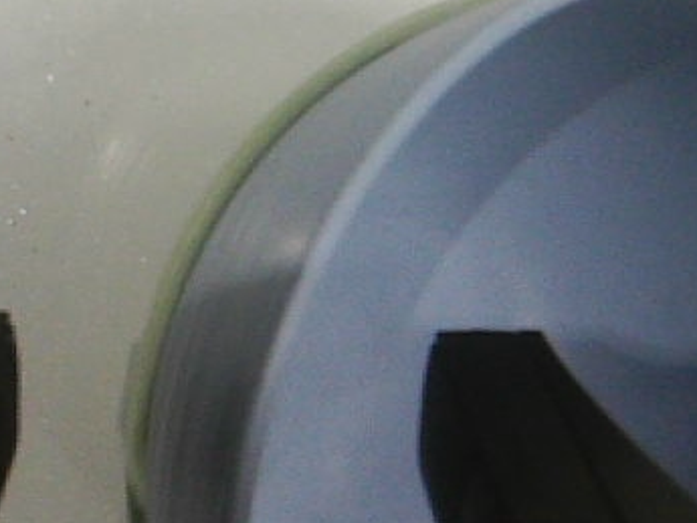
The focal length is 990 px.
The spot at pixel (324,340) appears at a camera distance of 7.5 inches.
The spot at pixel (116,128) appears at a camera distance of 7.2 inches.
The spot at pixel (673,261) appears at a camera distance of 7.6 inches.
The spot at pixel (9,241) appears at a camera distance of 7.1 inches.
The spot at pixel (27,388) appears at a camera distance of 7.3 inches.
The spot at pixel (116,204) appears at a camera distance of 7.3 inches.
